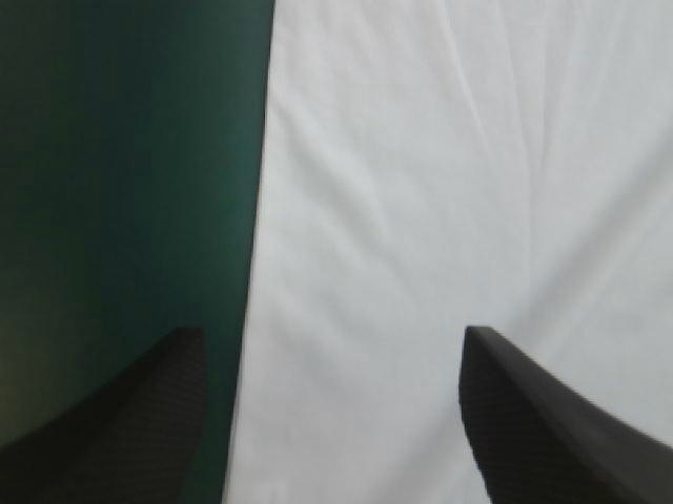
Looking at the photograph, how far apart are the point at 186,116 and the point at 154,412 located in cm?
16.1

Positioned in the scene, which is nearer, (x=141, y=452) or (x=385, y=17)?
(x=141, y=452)

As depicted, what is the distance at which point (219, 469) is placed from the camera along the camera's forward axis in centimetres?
20.7

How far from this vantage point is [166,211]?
21.8cm

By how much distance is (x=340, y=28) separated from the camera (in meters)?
0.248

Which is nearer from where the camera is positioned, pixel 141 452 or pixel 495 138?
pixel 141 452

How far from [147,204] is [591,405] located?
0.182 meters

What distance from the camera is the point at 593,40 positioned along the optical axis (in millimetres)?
270

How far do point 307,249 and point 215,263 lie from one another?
0.131ft

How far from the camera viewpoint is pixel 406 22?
0.838 ft

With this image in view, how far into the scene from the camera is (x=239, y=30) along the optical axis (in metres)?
0.237

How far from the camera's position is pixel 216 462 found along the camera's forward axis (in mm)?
206

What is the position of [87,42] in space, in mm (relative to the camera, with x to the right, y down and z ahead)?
(-103, -78, 221)

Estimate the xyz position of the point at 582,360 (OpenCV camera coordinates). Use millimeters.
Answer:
(118, 64, 247)

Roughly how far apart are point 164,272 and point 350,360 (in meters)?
0.087

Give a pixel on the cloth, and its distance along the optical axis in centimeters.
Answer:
(331, 336), 22.6 centimeters

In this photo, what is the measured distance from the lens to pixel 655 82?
27.0cm
